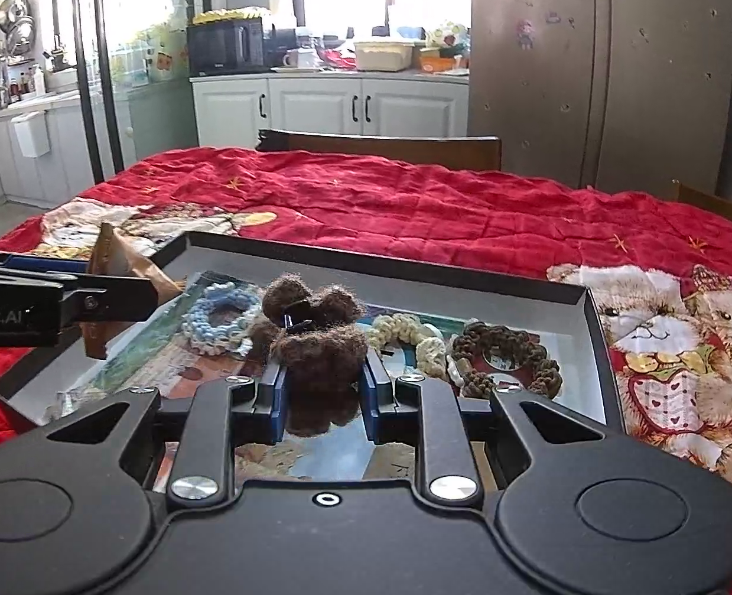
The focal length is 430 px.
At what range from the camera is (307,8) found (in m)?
1.967

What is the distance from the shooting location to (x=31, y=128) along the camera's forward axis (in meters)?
2.034

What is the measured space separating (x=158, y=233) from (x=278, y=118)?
5.290 feet

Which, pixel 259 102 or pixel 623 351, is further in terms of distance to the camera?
pixel 259 102

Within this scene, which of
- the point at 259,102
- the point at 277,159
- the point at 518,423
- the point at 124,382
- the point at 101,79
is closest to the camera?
the point at 518,423

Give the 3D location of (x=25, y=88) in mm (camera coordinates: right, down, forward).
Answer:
(-2783, -1663, 2504)

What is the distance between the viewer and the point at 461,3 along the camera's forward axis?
5.584 ft

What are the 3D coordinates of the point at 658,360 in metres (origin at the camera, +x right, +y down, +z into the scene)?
(0.209, 0.050, 0.262)

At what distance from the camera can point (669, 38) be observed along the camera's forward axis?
927 millimetres

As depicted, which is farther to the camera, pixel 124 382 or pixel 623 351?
pixel 623 351

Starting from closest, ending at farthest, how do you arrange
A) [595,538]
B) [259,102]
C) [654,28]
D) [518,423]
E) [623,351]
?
1. [595,538]
2. [518,423]
3. [623,351]
4. [654,28]
5. [259,102]

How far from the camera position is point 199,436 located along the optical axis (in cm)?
7.0

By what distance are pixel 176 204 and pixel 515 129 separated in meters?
1.117

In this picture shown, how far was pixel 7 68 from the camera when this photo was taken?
7.801 feet

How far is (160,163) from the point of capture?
624 mm

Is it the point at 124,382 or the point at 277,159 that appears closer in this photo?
the point at 124,382

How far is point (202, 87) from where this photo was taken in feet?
6.178

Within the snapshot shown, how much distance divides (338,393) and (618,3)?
1420mm

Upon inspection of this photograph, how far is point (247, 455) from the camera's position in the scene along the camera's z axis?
20.8 centimetres

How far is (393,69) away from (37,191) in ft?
8.574

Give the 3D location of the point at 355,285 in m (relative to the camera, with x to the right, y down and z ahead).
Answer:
(-0.007, -0.009, 0.320)

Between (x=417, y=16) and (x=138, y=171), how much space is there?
177.2cm

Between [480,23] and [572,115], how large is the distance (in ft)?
1.307
